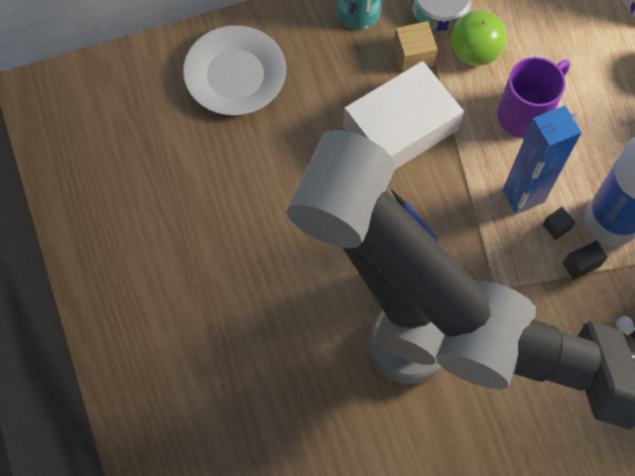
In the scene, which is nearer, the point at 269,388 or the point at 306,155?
the point at 269,388

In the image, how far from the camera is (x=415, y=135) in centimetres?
143.9

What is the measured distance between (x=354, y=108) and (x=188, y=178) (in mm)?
248

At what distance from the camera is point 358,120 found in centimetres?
144.6

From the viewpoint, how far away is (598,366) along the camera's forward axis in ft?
3.610

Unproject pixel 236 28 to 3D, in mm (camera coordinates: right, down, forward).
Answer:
(-116, -302, 1546)

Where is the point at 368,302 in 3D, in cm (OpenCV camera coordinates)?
(6.7, 8.6, 141.4)

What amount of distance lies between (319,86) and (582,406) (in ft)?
1.868

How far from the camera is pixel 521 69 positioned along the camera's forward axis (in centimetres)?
146.2

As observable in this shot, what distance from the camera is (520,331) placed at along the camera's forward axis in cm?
108.5

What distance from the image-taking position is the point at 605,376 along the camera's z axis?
108.3 centimetres

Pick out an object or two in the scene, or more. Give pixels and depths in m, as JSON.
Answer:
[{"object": "box", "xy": [541, 159], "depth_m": 1.301}, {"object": "block", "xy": [584, 260], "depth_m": 1.397}]

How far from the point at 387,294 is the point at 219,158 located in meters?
0.423

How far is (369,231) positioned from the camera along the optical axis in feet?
3.362

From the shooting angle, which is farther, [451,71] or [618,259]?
[451,71]

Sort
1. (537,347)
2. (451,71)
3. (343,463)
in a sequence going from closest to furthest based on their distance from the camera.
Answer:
(537,347) < (343,463) < (451,71)

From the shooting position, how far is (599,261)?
1.398 metres

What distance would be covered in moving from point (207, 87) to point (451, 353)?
0.628 m
